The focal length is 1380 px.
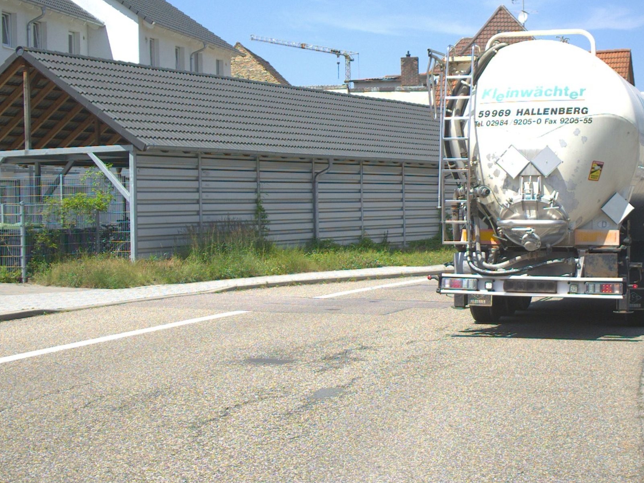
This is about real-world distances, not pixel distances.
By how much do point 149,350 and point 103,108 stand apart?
13.6 meters

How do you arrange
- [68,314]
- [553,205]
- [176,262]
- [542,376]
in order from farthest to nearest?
[176,262], [68,314], [553,205], [542,376]

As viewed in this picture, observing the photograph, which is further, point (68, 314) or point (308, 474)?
point (68, 314)

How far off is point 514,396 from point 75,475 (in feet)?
15.8

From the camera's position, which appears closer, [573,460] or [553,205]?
[573,460]

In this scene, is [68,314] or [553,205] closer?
[553,205]

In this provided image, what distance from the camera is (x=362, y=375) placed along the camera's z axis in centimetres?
1339

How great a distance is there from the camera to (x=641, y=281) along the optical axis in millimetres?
18349

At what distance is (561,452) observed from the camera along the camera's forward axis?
9095 mm

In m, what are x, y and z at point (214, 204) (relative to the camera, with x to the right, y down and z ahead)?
(-2.36, -0.81, 30.50)

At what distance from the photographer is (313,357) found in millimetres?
15015

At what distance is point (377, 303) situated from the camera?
23736 mm

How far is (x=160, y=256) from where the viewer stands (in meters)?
28.2

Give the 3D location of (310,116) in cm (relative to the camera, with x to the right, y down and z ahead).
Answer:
(-31, -333, 3687)

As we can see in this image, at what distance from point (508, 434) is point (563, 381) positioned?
10.3 feet

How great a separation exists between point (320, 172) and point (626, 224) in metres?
18.0

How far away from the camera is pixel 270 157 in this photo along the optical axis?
32634mm

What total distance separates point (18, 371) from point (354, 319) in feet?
24.2

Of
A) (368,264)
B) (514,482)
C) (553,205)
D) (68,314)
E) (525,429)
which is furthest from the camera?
(368,264)

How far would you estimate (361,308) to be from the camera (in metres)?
22.2

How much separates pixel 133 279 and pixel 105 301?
10.8 feet

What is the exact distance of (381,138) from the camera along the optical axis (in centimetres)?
3883

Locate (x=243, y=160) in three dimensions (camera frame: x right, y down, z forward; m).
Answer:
(-1.79, -1.83, 31.53)
